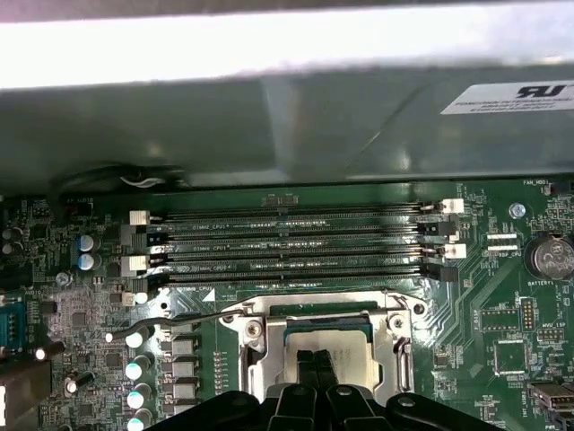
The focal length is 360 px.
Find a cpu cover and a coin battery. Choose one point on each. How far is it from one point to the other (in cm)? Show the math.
Cpu cover: pixel (256, 345), depth ≈ 17.1 cm
Coin battery: pixel (549, 256), depth ≈ 17.1 cm
Offset in the image plane ≈ 14.9 cm
Depth offset = 17.1 − 17.1 = 0.0 cm
Straight-line distance = √(offset in the image plane² + depth offset²) = √(14.9² + 0.0²) = 14.9 cm
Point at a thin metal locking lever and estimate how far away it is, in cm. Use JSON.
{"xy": [171, 318], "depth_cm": 17.6}
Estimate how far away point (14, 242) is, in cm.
17.6
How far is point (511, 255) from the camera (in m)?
0.177
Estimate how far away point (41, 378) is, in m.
0.169
